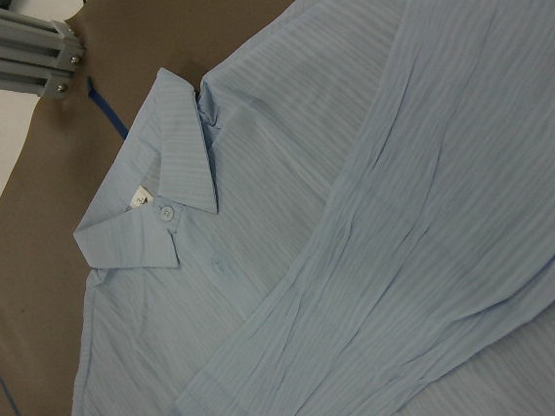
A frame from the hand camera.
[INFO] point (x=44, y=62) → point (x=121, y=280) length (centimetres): 21.2
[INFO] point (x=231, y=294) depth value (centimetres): 36.7
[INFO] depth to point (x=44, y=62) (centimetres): 41.3
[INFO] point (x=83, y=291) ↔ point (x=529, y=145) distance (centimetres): 42.7
